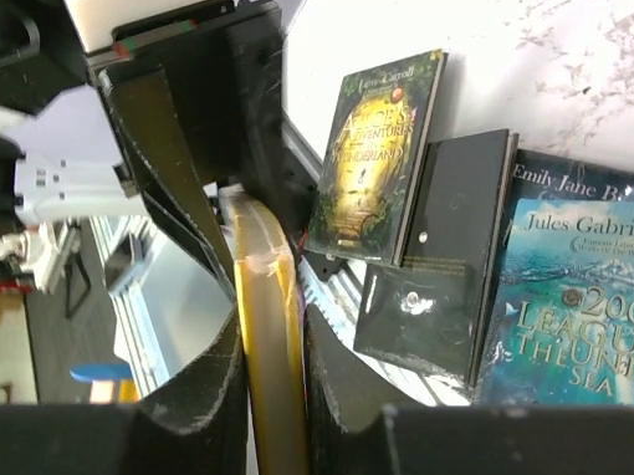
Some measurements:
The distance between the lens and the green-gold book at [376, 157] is 51.8 centimeters.
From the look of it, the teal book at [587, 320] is 32.6 centimeters from the camera.
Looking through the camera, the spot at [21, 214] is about 45.2 centimeters away.
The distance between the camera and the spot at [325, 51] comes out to 64.7 centimeters.
